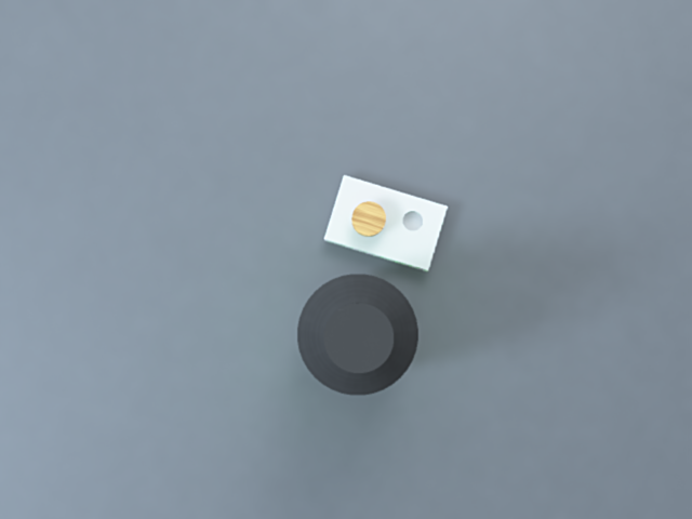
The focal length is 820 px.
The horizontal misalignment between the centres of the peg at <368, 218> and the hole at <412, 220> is 1.0 inches.
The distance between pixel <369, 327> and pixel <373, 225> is 4.8 inches.
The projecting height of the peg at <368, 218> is 0.4 inches.
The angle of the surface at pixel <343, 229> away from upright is 90 deg.
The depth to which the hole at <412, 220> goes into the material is 0.2 inches.
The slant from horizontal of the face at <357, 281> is 58 deg.
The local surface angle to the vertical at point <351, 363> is 90 deg.
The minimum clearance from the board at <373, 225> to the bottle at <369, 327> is 0.6 inches.
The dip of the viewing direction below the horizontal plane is 87 deg.
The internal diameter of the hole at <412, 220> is 0.5 inches.
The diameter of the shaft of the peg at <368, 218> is 0.8 inches.
